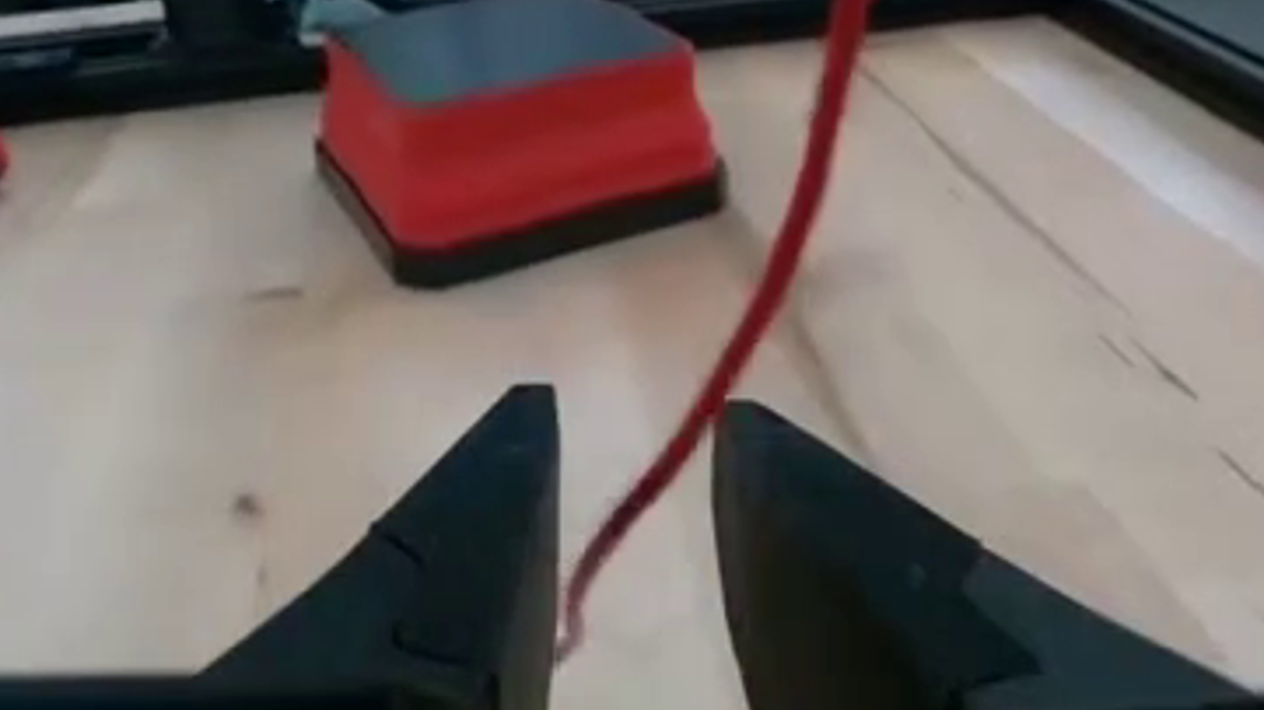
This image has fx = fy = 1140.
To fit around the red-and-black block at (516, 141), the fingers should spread 13 cm.
